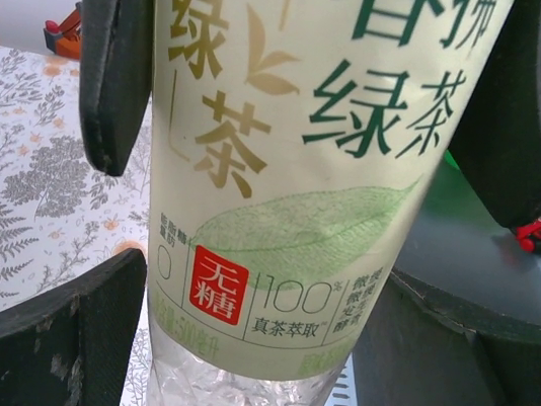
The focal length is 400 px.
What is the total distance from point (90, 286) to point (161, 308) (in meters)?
0.022

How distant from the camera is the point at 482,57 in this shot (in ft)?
0.211

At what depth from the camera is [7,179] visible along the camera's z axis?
50.3 cm

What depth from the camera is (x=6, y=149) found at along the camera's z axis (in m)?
0.535

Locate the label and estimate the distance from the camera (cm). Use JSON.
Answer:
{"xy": [311, 165], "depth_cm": 6.2}

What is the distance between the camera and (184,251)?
0.256 ft

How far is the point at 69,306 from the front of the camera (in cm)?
8.5

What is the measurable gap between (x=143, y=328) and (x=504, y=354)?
0.415 meters

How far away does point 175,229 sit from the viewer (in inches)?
3.05

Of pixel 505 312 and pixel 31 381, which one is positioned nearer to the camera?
pixel 31 381

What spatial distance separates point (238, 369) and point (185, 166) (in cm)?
5.0

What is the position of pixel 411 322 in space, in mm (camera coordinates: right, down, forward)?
(35, 30, 100)

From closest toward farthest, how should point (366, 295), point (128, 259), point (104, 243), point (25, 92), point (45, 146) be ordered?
point (366, 295), point (128, 259), point (104, 243), point (45, 146), point (25, 92)

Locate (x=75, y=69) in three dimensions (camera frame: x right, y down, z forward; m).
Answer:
(-0.349, -0.239, 0.687)

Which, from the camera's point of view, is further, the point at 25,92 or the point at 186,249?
the point at 25,92

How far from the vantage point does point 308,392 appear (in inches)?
3.93

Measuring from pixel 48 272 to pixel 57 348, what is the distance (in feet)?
1.378

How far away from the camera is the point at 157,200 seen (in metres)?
0.082
